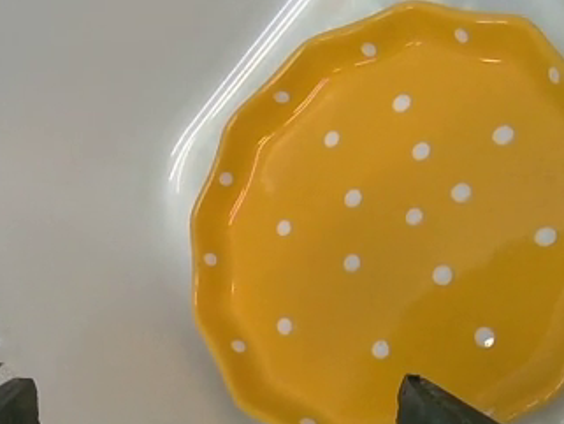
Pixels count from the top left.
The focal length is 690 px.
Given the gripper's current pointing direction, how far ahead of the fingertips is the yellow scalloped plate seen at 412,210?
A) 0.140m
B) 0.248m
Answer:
A) 0.140m
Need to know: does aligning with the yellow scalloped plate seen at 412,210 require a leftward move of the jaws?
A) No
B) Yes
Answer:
A) No
